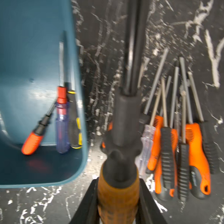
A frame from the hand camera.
What's the camera's distance to the box at pixel (2, 58), in metres? Return JSON.
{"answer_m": 0.188}
the depth at pixel (184, 79), in metres? Return JSON.
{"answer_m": 0.184}
What's the depth to pixel (35, 162), in metres? Return JSON.
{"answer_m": 0.198}
